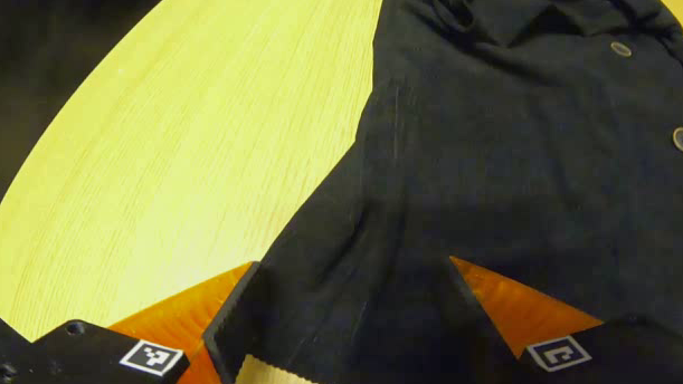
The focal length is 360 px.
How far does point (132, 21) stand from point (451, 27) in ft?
2.09

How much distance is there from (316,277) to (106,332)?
93 millimetres

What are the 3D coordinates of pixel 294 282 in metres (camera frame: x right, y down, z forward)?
(-0.020, 0.046, 0.151)

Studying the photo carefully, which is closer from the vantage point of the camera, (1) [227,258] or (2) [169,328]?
(2) [169,328]

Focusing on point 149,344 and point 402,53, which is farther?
point 402,53

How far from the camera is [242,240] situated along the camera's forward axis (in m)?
0.17

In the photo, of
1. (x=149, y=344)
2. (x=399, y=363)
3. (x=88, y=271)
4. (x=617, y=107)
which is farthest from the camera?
(x=617, y=107)

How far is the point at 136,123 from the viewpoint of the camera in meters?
0.21

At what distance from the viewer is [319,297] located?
148mm

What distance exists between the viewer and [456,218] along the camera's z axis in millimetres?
165

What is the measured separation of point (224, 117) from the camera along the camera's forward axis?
0.21 m

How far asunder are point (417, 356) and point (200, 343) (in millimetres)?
83

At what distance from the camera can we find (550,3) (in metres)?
0.21

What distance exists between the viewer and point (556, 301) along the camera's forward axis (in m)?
0.10

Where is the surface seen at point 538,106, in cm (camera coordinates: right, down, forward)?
(12.6, -5.6, 19.5)

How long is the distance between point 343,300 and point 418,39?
0.20 metres

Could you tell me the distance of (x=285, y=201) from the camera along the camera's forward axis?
0.18 m

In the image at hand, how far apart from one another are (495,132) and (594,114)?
0.254ft

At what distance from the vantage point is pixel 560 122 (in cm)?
18.7

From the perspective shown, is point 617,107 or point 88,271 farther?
point 617,107

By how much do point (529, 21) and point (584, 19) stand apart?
0.07 m

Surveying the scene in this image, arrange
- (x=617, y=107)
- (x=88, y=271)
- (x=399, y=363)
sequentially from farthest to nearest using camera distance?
(x=617, y=107) → (x=88, y=271) → (x=399, y=363)

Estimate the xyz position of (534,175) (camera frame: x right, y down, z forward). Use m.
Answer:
(0.104, -0.005, 0.172)
